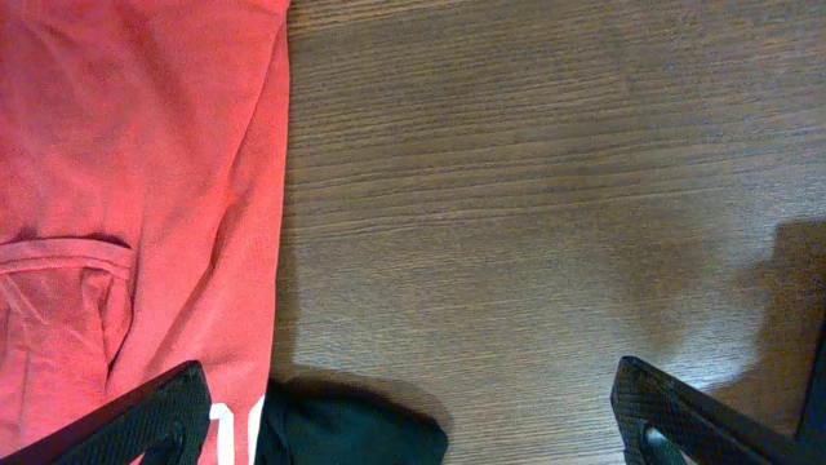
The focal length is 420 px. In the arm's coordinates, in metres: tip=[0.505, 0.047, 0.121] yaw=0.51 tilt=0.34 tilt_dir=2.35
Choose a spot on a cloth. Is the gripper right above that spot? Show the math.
Cloth: pixel (331, 425)
Where the gripper would land: (434, 266)
Gap right in the image ≈ -0.053 m
Gap up in the image ≈ -0.086 m
Image right, in the arm's axes = (cos(yaw), sin(yaw)) = (cos(0.51), sin(0.51)) = (0.873, 0.488)
Image up, in the arm's axes = (-sin(yaw), cos(yaw)) = (-0.488, 0.873)
Move = gap right · image right + gap up · image up = -0.053 · (0.873, 0.488) + (-0.086) · (-0.488, 0.873) = (-0.004, -0.101) m
Target = tip + move = (0.505, 0.047) + (-0.004, -0.101) = (0.501, -0.054) m
Distance to move = √((-0.004)² + (-0.101)²) = 0.101 m
Lined up (within 0.02 m)? 0.101 ≥ 0.02, so no
